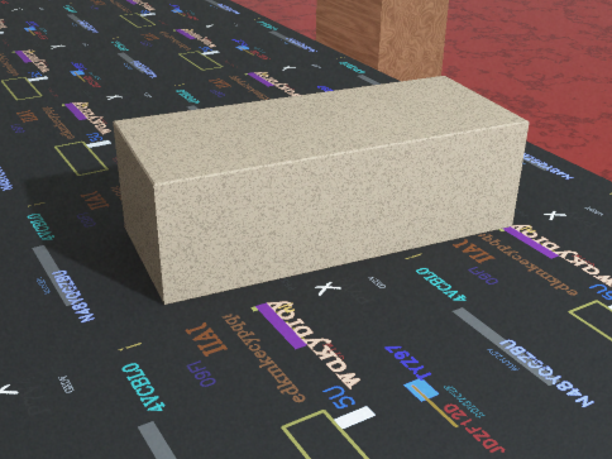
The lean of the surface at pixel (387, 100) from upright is 90°.
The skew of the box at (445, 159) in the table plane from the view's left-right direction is 24°.
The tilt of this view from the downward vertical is 61°.
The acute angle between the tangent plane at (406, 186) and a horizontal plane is 90°.
